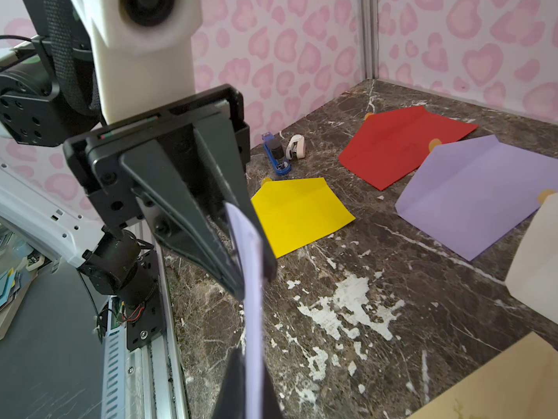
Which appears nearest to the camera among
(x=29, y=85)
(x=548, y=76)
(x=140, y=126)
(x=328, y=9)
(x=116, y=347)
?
(x=140, y=126)

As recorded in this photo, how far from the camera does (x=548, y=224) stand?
36.0 centimetres

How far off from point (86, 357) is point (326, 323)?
419 millimetres

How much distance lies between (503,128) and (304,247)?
40.8cm

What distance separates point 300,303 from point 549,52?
0.557 meters

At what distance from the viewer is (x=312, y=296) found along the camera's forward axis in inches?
15.75

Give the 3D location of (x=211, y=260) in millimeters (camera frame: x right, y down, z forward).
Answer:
(-30, 21, 110)

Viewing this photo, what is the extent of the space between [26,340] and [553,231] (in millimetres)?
893

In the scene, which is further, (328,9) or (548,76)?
(328,9)

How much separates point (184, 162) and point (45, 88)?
0.447ft

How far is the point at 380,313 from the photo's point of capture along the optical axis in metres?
0.361

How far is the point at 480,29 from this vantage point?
1.836ft

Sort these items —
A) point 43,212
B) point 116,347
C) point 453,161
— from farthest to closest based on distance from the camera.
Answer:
1. point 453,161
2. point 116,347
3. point 43,212

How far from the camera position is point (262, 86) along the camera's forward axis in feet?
2.360

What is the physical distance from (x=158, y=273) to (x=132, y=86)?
46.4 centimetres

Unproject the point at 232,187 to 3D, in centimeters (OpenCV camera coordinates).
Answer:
(-2.2, -1.0, 12.0)

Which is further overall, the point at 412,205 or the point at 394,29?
the point at 394,29

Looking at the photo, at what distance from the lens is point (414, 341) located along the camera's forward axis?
0.332 meters

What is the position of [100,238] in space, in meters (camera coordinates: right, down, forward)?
(-0.286, 0.043, 0.383)

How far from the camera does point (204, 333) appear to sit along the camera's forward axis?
40.1 centimetres

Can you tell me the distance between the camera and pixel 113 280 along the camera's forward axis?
1.277ft

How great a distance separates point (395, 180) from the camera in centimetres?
50.8

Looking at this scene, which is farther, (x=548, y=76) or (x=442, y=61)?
(x=442, y=61)
